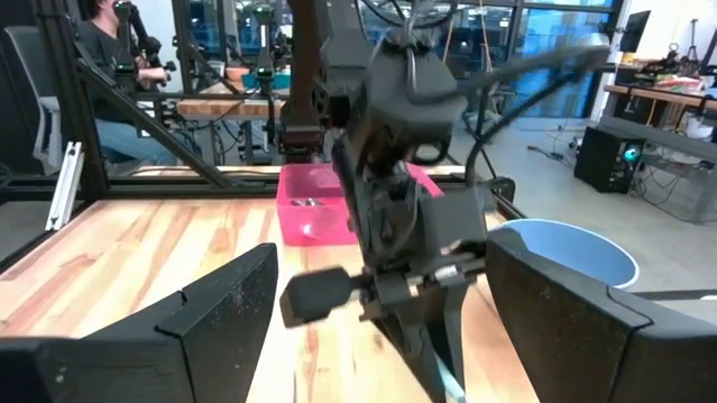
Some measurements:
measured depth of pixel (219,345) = 2.8 in
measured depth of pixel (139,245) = 20.6 in
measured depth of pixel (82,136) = 23.7 in
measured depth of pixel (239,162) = 102.5 in
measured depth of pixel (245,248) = 20.7 in
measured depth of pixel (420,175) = 26.4 in
